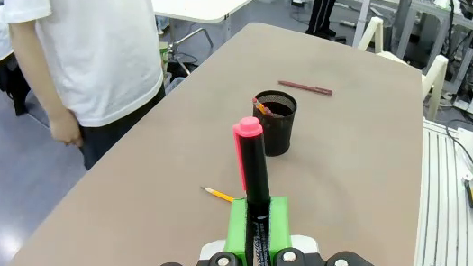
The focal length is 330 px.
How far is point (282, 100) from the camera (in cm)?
63.0
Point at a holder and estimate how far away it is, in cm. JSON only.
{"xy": [275, 123], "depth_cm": 58.4}
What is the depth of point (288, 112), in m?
0.627
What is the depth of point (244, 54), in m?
0.928
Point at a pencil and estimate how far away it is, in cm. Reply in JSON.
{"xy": [219, 194], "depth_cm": 55.9}
